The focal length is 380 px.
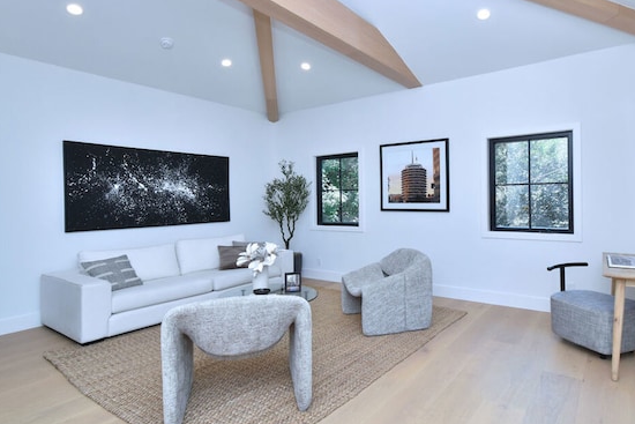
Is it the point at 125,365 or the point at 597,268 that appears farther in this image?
the point at 597,268

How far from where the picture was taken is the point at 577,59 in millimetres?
3762

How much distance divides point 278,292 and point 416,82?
309 centimetres

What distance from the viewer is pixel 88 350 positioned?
326 cm

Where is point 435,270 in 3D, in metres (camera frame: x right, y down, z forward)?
(1.52, 0.75, 4.83)

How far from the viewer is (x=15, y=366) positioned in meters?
3.01

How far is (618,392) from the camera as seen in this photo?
94.4 inches

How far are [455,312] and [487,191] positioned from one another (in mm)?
1463

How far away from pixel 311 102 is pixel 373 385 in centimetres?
432

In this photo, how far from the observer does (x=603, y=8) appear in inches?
115

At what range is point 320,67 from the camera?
4841mm

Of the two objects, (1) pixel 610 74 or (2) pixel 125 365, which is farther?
(1) pixel 610 74

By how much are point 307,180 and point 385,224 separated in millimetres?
1530

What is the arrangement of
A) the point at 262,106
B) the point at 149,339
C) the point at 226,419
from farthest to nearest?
the point at 262,106 → the point at 149,339 → the point at 226,419

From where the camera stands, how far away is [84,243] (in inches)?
167

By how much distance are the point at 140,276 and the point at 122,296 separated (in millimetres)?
684

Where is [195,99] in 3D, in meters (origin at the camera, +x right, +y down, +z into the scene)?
(-1.72, -1.59, 5.29)

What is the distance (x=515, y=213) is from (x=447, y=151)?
1.07 m

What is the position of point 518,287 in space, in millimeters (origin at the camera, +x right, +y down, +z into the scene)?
(2268, 840, 4214)

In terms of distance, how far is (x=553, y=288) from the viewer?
4004 millimetres

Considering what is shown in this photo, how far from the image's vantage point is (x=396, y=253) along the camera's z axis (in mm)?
4259

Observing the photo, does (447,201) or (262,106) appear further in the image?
(262,106)

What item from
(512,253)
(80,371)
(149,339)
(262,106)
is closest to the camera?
(80,371)
